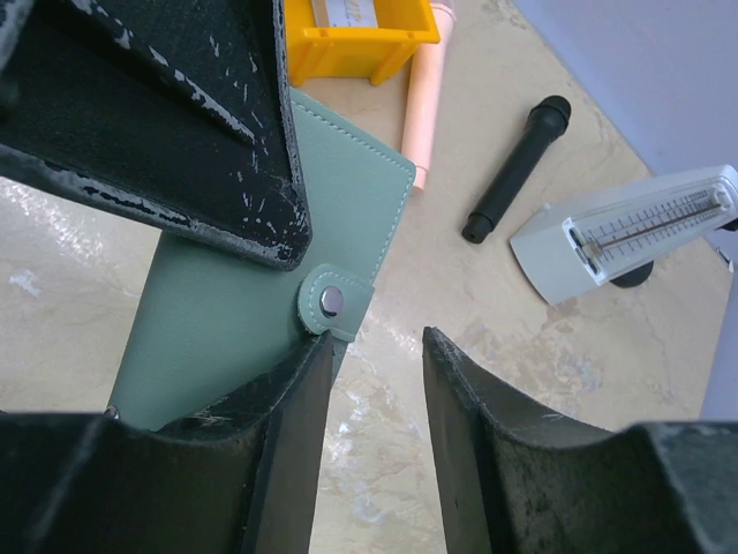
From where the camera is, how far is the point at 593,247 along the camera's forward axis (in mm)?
464

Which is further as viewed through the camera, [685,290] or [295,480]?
[685,290]

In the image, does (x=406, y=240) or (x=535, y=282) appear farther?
(x=535, y=282)

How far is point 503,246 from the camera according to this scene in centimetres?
51.5

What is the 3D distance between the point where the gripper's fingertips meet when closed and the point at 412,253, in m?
0.31

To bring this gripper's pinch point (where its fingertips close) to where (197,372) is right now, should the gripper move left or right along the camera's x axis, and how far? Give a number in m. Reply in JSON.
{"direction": "left", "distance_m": 0.044}

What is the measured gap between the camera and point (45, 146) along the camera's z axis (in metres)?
0.06

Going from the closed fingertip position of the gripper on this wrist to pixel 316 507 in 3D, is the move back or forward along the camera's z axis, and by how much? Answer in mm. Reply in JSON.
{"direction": "forward", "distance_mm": 219}

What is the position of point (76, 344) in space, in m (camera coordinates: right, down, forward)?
(-0.210, 0.042, 0.313)

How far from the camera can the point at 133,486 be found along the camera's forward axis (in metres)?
0.04

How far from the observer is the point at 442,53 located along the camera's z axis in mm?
475

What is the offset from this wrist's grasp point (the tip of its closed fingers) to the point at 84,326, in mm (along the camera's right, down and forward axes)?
(-206, 12, 168)

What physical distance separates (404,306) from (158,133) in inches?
14.60

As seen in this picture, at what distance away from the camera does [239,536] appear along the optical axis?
0.07 m

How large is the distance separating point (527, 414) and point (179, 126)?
0.265 feet

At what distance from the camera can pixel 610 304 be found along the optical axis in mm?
585

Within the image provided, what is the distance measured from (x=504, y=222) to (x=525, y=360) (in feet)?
0.52

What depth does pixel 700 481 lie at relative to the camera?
0.03 m

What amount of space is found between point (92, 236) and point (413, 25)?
13.20 inches

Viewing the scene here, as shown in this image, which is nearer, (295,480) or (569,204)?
(295,480)

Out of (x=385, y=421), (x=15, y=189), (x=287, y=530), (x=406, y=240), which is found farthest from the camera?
(x=406, y=240)

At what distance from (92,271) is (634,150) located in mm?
719

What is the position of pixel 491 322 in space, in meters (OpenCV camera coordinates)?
(0.122, 0.041, 0.487)

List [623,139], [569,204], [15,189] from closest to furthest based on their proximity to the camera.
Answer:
[15,189] < [569,204] < [623,139]

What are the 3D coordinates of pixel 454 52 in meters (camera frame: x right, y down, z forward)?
(0.092, -0.276, 0.538)

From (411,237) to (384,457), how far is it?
8.32 inches

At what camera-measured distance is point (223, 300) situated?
0.11 metres
